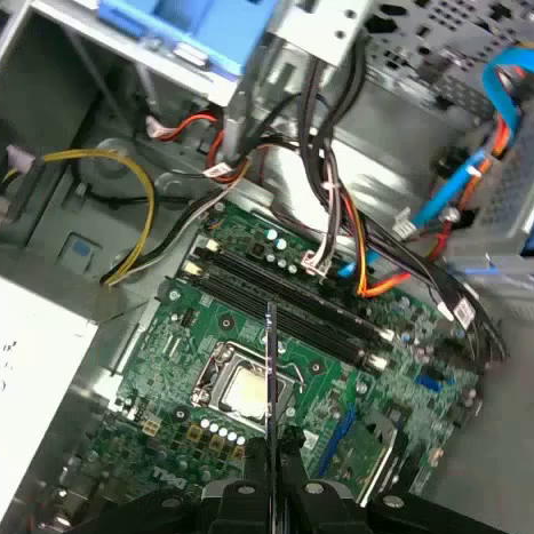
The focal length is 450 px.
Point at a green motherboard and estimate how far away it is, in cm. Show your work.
Location: (381, 372)
Edge pixels: (143, 335), (426, 483)
Size in the image = sqrt((426 - 143)^2 + (483 - 335)^2) = 319 px
True size ≈ 25.3 cm
Depth = focal length * true size / size in the image = 450 * 25.3 / 319 = 35.7 cm
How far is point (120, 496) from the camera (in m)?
0.336
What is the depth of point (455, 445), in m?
0.349
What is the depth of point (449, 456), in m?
0.347
